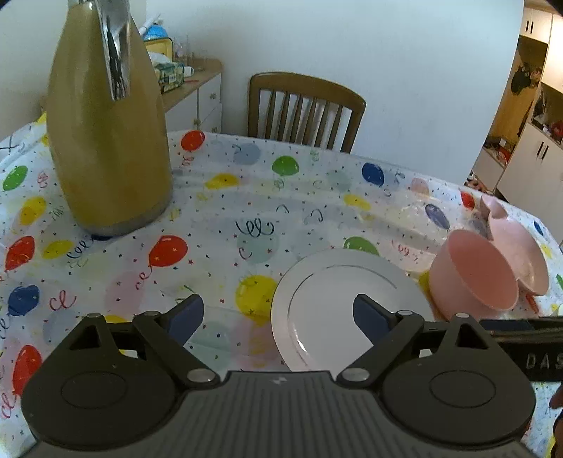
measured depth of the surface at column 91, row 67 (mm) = 135
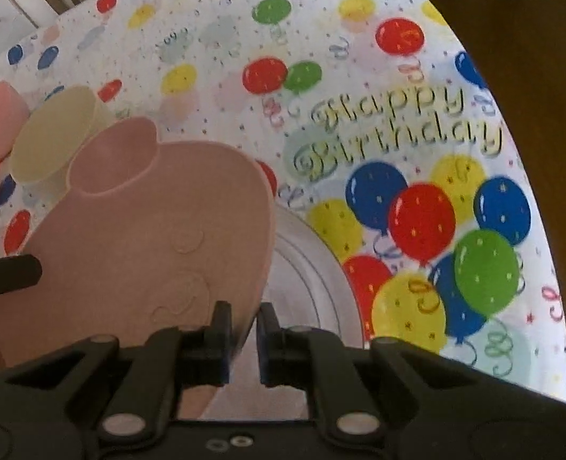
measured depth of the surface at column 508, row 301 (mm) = 210
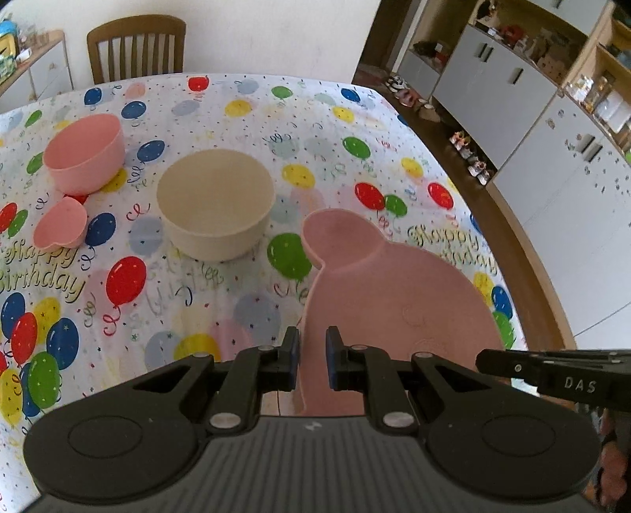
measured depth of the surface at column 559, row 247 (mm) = 1348
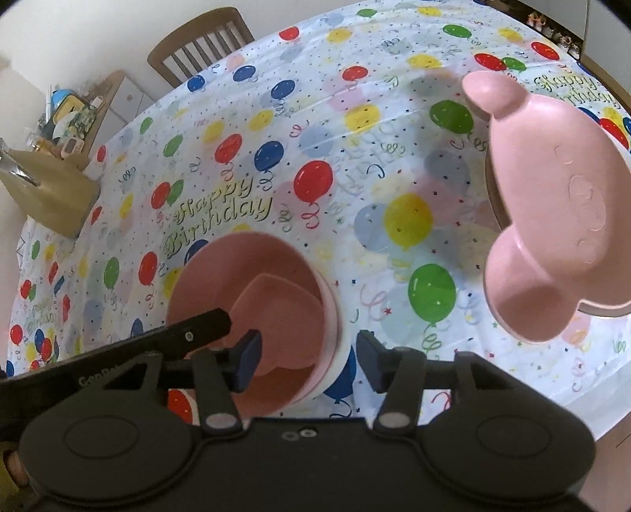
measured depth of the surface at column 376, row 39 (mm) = 347
